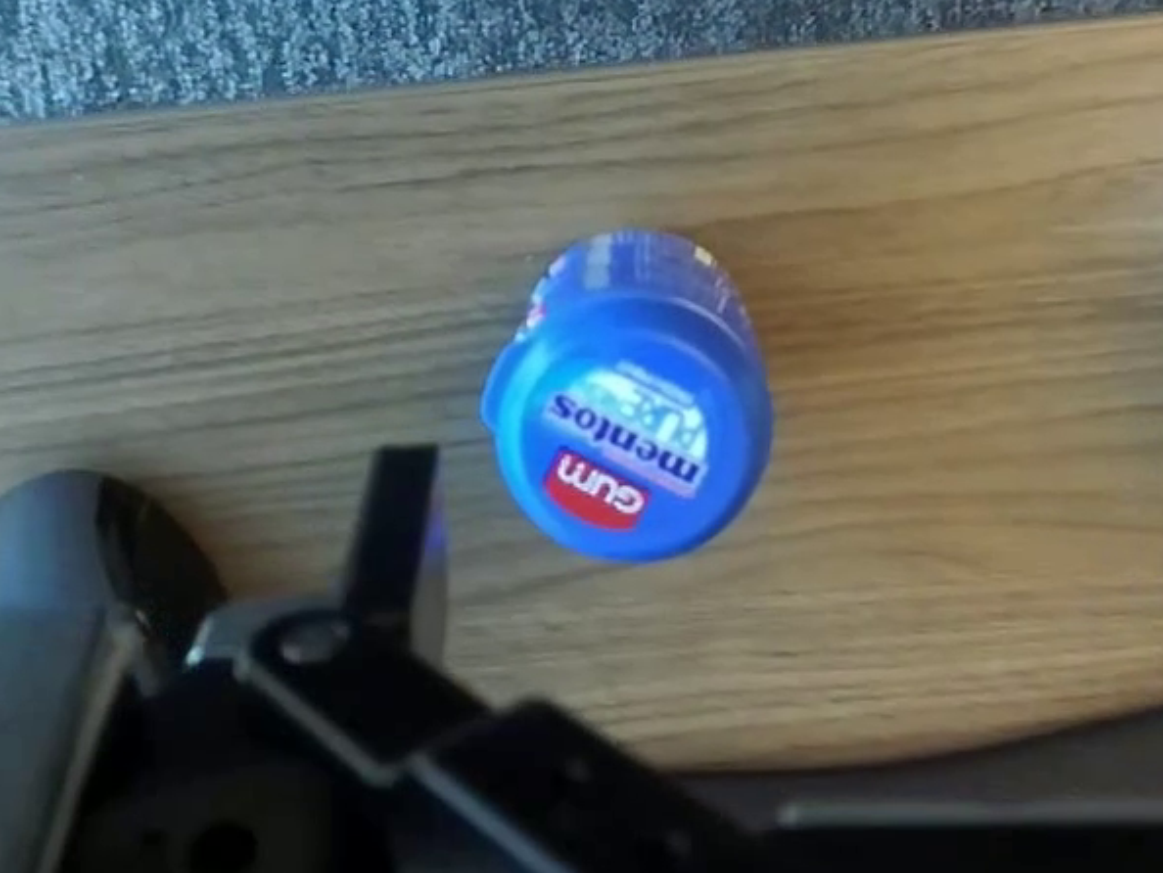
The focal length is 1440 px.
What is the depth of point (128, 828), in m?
0.104
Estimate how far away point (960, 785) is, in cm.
38.9
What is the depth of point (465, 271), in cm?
37.5
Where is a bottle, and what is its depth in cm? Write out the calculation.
Pixel: (629, 400)
Edge pixels: (496, 442), (758, 354)
Apparent span = sqrt((758 - 496)**2 + (442 - 354)**2) = 276 px
Actual span ~ 5.4 cm
Distance = focal length * actual span / apparent span = 1440 * 5.4 / 276 = 28.2 cm
